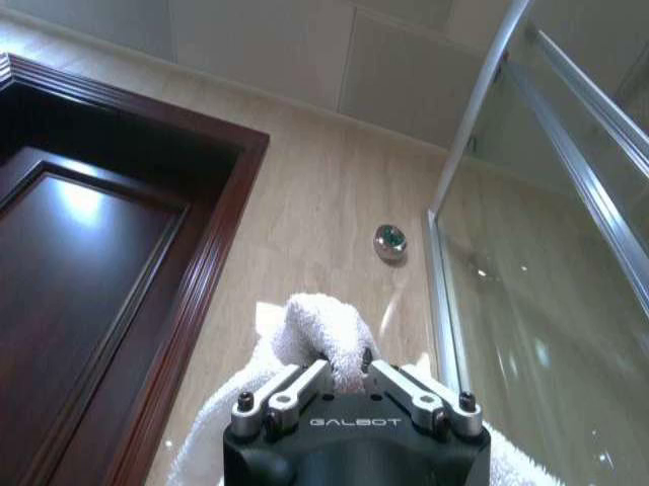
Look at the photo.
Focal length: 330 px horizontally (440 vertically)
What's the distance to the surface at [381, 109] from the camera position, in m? 1.290 m
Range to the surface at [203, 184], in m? 1.082 m
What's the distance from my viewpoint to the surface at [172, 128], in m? 1.056 m
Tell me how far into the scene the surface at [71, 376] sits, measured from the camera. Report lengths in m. 0.652 m
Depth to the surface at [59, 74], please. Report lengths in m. 1.067 m
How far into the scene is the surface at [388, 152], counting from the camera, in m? 1.262 m
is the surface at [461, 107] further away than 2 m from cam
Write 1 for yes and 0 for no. 0
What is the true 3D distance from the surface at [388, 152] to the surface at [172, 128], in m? 0.767 m
